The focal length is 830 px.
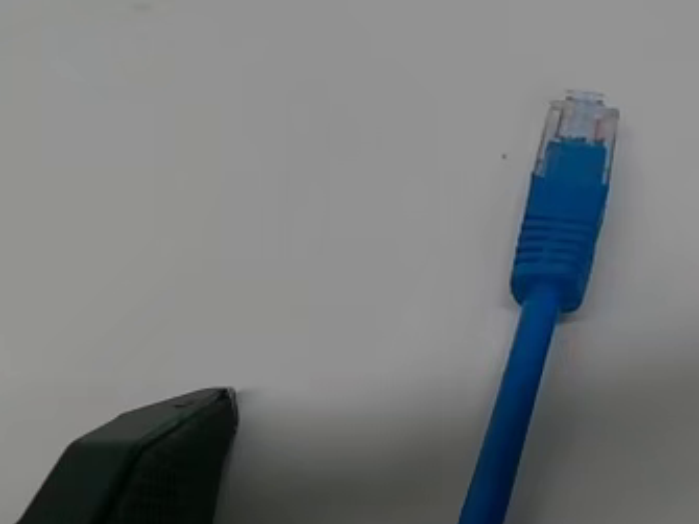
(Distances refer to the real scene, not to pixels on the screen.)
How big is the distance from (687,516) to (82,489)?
0.070 metres

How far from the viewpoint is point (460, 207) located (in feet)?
0.406

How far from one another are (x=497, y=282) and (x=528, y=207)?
12mm

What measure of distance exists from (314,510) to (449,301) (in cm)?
3.5

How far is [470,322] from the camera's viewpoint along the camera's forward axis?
0.112 meters

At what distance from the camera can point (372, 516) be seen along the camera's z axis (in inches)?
3.81

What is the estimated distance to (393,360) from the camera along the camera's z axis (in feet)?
0.357

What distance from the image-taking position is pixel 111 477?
0.233 feet

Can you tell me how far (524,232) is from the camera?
11.1cm

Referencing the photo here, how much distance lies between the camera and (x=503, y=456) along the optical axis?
9.4 centimetres

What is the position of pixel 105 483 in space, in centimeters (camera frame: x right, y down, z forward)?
(-2.1, 1.9, 7.0)

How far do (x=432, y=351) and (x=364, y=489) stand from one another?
2.1 cm

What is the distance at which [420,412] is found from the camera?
104 mm

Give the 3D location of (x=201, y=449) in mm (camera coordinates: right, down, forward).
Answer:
(-16, 20, 88)

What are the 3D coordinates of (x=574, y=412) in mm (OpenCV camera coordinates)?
(29, 20, 104)

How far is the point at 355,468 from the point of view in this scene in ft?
0.329
